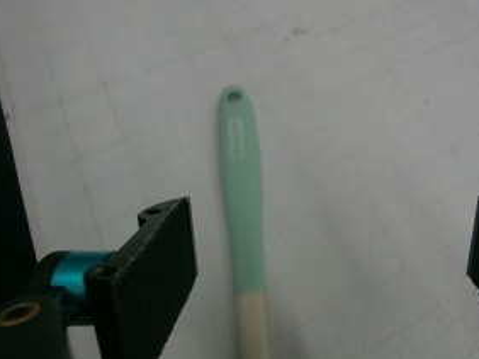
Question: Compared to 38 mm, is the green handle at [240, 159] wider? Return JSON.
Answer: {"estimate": false}

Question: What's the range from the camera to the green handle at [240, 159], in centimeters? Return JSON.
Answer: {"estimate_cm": 17.7}

